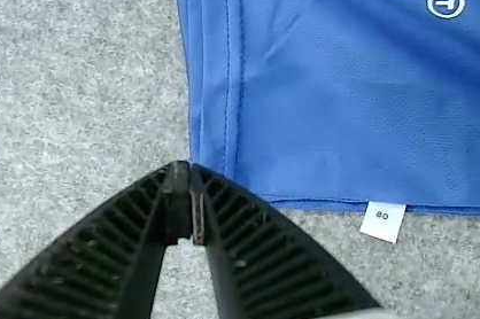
[request] So how far away from us is the small white tag in this picture?
a. 13.9 cm b. 21.5 cm
[reply] b
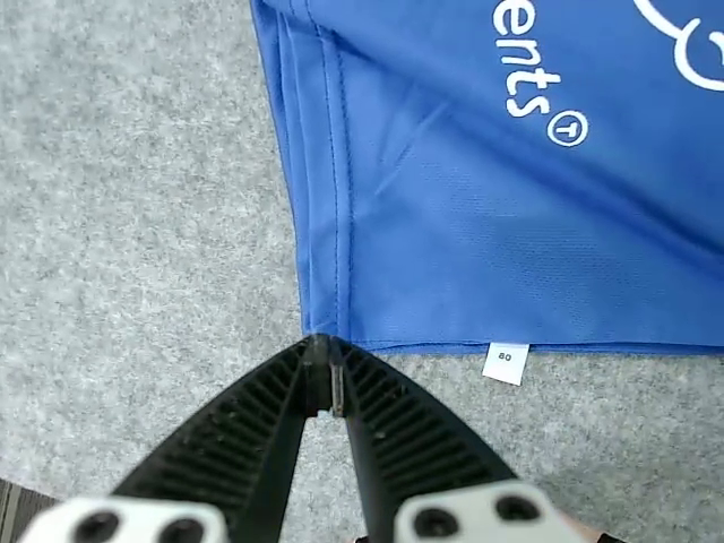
[request] So how far away from us is the small white tag in this picture?
a. 20.3 cm b. 43.7 cm c. 94.1 cm
[reply] a
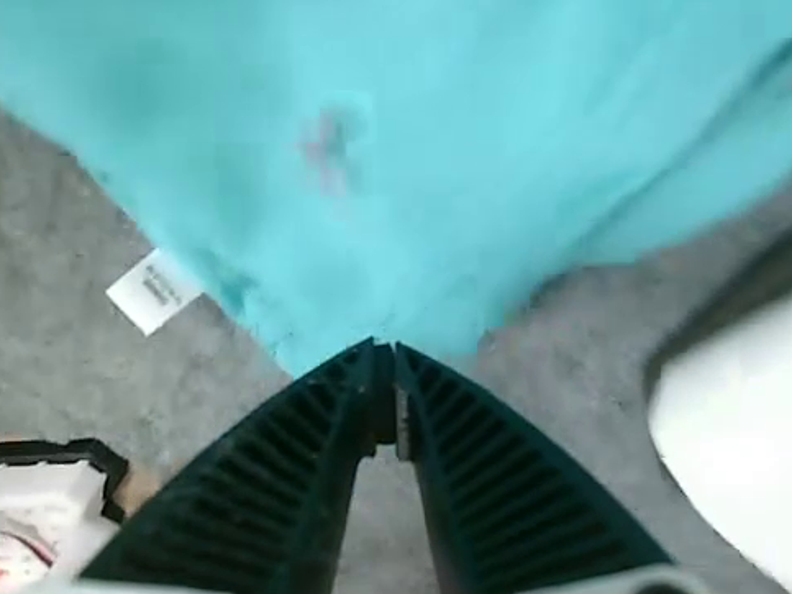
[request] So how far away from us is the small white label at (153, 291) in this picture?
a. 20.5 cm b. 39.1 cm
[reply] a
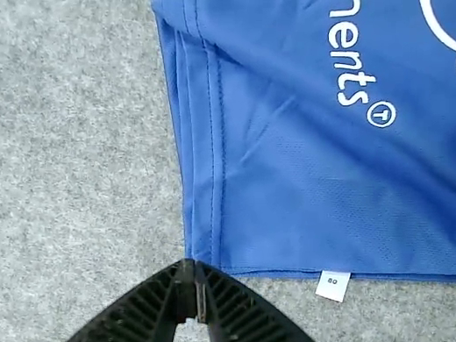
[request] So how far away from us is the small white tag in this picture?
a. 7.8 cm b. 13.0 cm c. 21.5 cm d. 35.7 cm
[reply] c
